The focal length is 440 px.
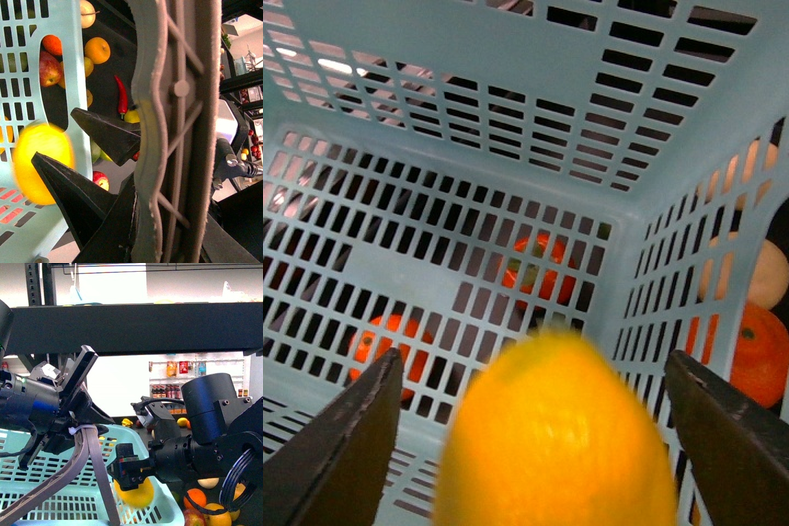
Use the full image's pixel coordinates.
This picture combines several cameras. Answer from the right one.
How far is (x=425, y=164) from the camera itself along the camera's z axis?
0.353m

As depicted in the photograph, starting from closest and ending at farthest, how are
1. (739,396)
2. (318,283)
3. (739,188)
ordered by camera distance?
1. (739,396)
2. (739,188)
3. (318,283)

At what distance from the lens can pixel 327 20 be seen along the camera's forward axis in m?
0.243

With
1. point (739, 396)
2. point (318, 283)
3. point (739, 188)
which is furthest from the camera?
point (318, 283)

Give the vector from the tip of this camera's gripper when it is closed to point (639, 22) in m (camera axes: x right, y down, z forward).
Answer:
(0.049, -0.128, 0.093)

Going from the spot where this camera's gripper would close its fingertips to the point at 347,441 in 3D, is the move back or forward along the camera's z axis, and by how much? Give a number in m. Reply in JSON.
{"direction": "back", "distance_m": 0.027}

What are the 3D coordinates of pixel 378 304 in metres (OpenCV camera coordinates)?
(-0.116, 0.032, 0.335)

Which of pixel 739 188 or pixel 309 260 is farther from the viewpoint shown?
pixel 309 260

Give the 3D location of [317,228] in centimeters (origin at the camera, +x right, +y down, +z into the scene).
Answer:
(-16.8, -2.8, 33.9)

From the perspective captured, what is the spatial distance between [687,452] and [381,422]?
0.065 metres

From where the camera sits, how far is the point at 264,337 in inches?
12.85

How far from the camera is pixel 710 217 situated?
0.795 ft

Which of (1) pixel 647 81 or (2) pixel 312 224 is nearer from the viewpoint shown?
(1) pixel 647 81

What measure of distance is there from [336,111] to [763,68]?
296 millimetres

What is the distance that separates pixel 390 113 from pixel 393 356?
0.878ft

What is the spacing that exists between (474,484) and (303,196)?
322 millimetres

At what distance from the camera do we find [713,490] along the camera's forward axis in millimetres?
85

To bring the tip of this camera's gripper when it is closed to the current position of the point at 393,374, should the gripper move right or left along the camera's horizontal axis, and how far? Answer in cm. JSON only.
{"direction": "left", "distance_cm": 3.0}

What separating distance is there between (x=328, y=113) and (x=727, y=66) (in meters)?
0.289

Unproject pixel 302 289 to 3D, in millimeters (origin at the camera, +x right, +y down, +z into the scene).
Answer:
(-177, 21, 330)

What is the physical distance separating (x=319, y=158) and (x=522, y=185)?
0.170 meters

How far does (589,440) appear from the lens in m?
0.097

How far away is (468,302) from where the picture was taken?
334mm

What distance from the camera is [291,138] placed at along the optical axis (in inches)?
14.17

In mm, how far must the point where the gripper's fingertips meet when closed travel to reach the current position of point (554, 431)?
15

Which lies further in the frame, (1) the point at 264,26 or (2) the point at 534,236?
(2) the point at 534,236

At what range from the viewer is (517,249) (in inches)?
13.71
